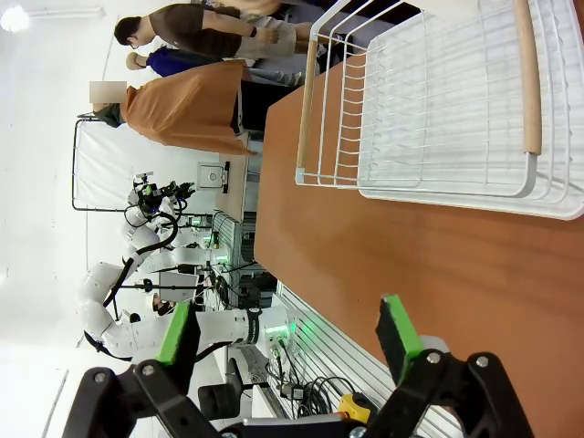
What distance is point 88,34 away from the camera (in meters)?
3.85

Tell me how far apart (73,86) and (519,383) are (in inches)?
218.99

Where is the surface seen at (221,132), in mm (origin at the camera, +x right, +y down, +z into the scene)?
(-392, -509, 1737)

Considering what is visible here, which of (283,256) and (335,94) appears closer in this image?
(335,94)

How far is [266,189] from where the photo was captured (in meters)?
1.21

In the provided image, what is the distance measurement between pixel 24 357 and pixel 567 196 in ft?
19.16

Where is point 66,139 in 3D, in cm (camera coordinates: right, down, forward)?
(-333.4, -127.0, 393.9)

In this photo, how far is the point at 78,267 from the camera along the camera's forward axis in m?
4.14

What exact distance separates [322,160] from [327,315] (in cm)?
37.4

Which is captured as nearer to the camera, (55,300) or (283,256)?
(283,256)

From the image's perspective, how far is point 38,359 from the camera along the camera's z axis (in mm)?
3610

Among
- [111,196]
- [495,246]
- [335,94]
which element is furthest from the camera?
[111,196]

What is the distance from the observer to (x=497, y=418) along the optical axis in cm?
7.1

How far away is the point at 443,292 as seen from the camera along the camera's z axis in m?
0.42

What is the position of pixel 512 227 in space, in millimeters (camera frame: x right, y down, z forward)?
(256, 3, 326)

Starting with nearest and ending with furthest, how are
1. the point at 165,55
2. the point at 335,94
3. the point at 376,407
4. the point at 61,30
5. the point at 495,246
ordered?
the point at 495,246 < the point at 376,407 < the point at 335,94 < the point at 165,55 < the point at 61,30

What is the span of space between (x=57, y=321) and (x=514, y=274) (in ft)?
18.27

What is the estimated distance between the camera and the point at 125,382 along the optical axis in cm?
9.9

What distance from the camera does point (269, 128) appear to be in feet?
4.00

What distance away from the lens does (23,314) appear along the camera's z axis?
149.68 inches

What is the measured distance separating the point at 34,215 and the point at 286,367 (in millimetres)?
4702

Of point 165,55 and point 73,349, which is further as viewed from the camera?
point 73,349

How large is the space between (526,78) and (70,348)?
5.73 meters
